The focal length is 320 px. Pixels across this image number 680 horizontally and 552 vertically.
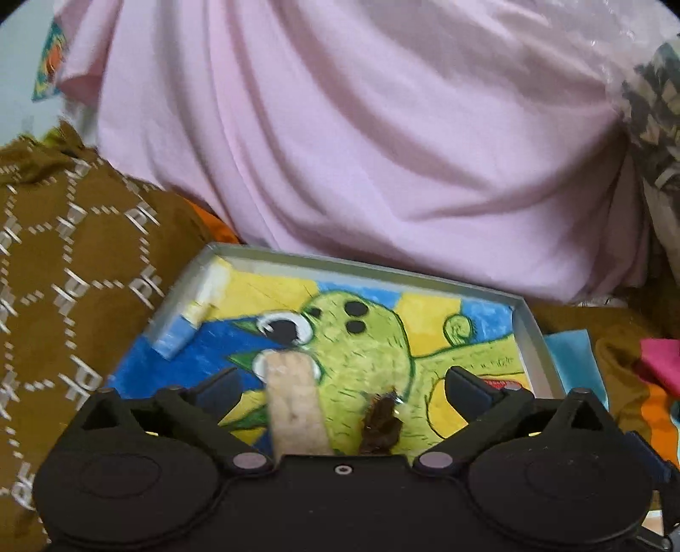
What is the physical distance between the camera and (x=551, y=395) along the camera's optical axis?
0.770 ft

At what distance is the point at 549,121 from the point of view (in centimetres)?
31.1

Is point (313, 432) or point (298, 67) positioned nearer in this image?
point (313, 432)

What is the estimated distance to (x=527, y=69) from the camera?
0.926ft

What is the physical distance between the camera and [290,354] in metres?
0.233

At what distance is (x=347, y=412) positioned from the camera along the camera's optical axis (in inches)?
9.08

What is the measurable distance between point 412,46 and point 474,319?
0.329 m

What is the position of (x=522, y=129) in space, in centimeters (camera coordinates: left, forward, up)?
(-22.8, 31.7, 20.8)

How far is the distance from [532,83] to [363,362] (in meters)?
0.408

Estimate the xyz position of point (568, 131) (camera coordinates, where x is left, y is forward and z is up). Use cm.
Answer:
(-30.1, 30.5, 21.7)

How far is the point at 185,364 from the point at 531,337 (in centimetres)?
33.1

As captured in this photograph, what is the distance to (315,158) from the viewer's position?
1.057 feet

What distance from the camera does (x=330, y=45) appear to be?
0.284m

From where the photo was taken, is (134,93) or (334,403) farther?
(134,93)

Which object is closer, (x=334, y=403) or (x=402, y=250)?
(x=334, y=403)

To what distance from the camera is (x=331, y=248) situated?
0.353m

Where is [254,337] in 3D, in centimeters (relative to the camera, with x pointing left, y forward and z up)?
(7.8, 27.2, -3.9)

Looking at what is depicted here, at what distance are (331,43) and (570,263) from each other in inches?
16.20

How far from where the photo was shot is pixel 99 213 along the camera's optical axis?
21.0cm

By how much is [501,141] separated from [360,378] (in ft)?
1.038

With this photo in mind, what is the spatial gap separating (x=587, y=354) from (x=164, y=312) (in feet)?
1.310
